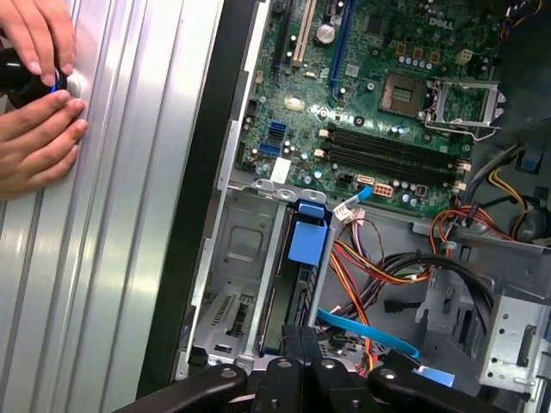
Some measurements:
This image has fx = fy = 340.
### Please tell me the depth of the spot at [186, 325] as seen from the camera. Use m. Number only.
0.218

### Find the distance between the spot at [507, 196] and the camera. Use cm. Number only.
36.8

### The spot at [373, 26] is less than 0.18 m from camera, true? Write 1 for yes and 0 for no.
0

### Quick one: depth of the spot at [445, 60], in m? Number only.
0.357

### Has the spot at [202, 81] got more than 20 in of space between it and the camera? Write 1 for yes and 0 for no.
0

